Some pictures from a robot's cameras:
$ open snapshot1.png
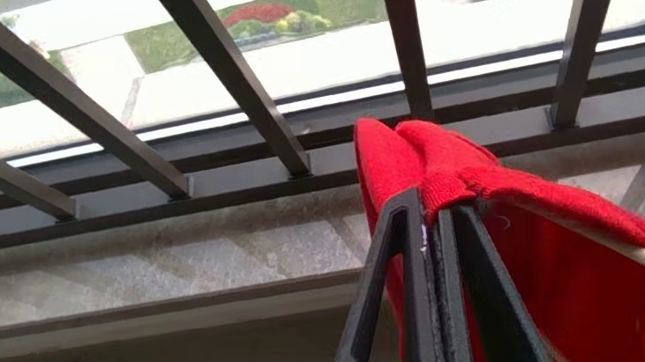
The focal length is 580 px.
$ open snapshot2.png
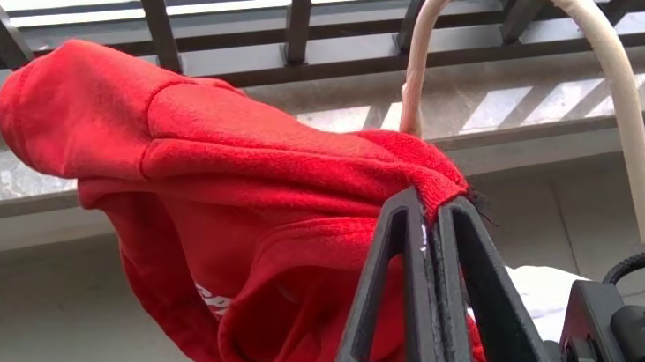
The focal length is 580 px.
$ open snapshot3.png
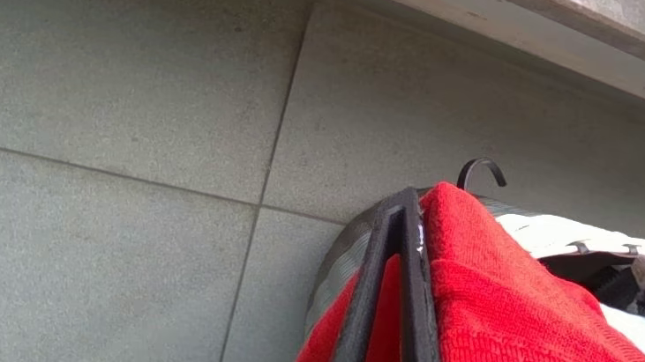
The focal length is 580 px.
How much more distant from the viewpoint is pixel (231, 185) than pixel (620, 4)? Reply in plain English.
Roughly 242 mm.
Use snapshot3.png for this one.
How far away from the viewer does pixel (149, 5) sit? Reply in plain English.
Looks like 610 mm.
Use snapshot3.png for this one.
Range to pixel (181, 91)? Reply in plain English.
About 628 mm from the camera.
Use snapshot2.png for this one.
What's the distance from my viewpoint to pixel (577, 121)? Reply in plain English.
Its depth is about 732 mm.
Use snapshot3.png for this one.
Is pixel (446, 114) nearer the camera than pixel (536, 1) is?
No.
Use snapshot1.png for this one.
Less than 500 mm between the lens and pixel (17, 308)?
No.
